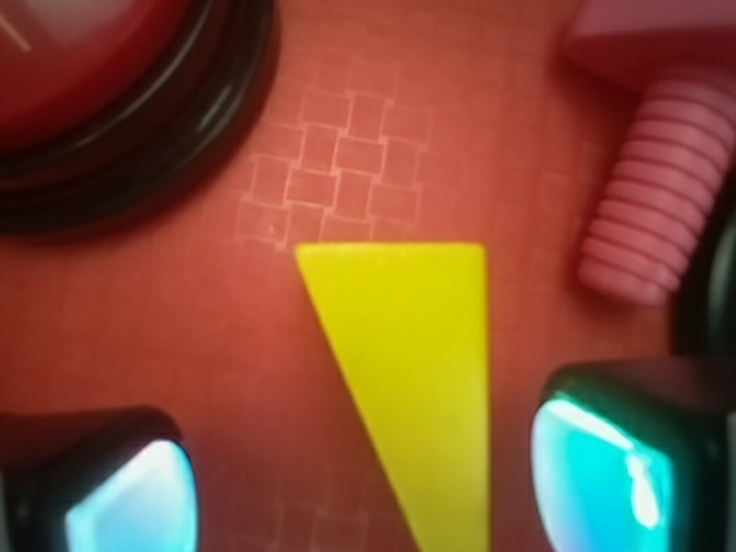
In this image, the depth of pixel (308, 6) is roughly 9.3 cm.
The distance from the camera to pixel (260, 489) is 8.6 cm.
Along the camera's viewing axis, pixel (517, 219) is 9.2 cm out.
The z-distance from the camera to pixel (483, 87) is 9.4 cm.
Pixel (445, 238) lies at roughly 9.1 cm from the camera.
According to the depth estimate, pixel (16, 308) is 8.6 cm from the camera.
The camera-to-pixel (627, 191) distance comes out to 8.1 cm.
